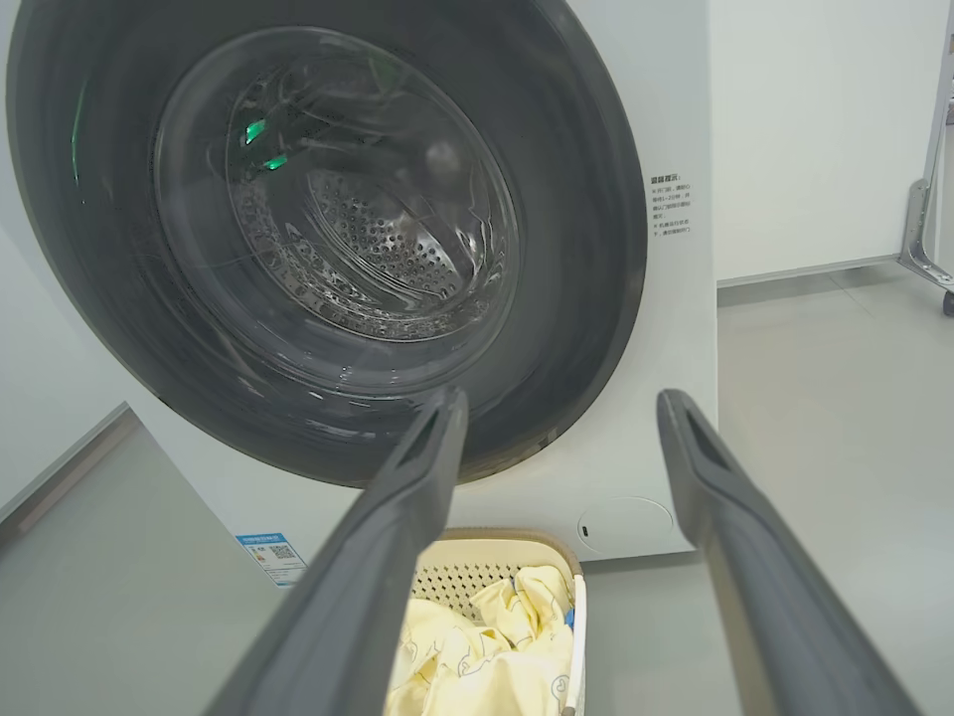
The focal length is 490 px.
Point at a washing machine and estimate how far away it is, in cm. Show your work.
Position in the image: (350, 202)
Edge pixels: (40, 279), (714, 279)
Size in the image = 714 - 40 = 674 px
True size: about 54.6 cm
Distance = focal length * true size / size in the image = 490 * 54.6 / 674 = 39.7 cm
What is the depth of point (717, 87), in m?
0.835
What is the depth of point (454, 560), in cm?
51.5
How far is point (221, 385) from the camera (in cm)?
41.1
